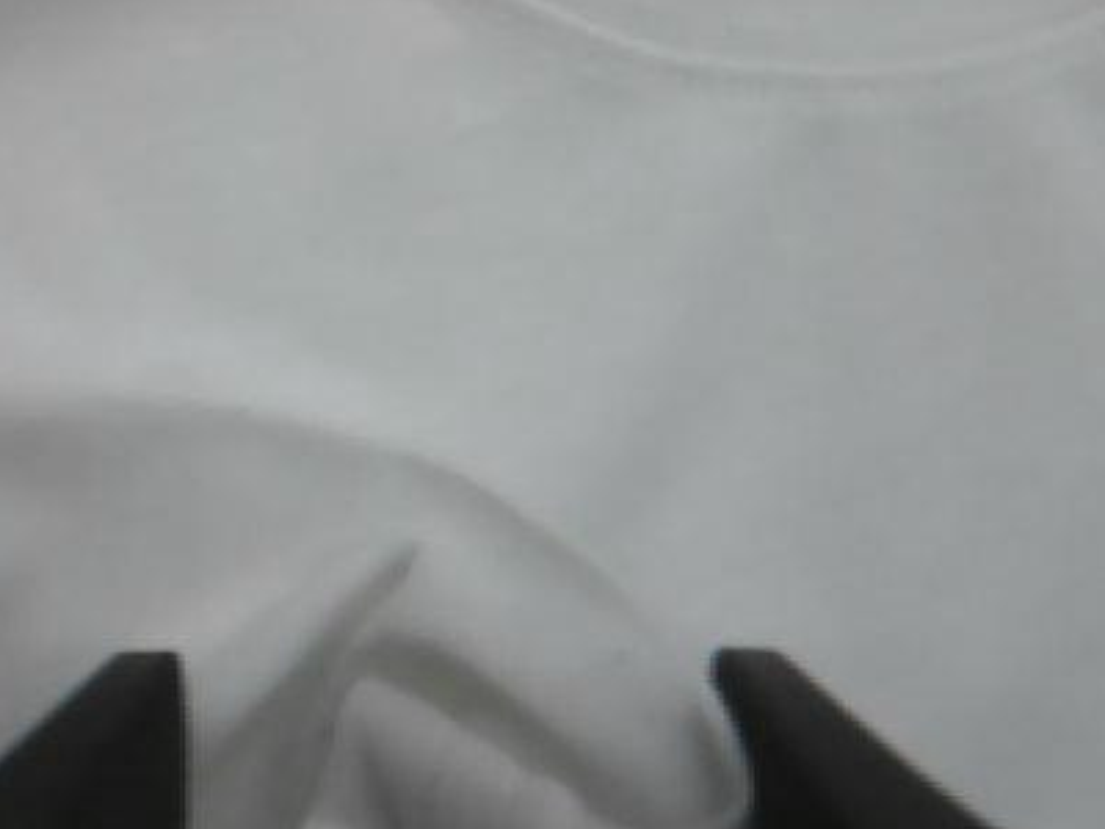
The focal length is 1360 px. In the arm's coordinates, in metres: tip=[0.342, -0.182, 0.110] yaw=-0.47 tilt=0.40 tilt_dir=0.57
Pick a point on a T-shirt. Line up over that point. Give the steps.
T-shirt: at (429, 263)
Going straight down, the gripper lands at: (394, 663)
Error right in the picture: about 0.005 m
Error up in the picture: about 0.045 m
Picture right, in the arm's axes = (cos(yaw), sin(yaw)) = (cos(-0.47), sin(-0.47)) = (0.892, -0.453)
Picture up, in the arm's axes = (-sin(yaw), cos(yaw)) = (0.453, 0.892)
Move = error right * picture right + error up * picture up = 0.005 * (0.892, -0.453) + 0.045 * (0.453, 0.892) = (0.025, 0.038) m
Goal = tip + move = (0.342, -0.182) + (0.025, 0.038) = (0.367, -0.144) m
Distance to move = sqrt(0.025^2 + 0.038^2) = 0.045 m
Lined up already (within 0.02 m)? 0.045 >= 0.02, so no
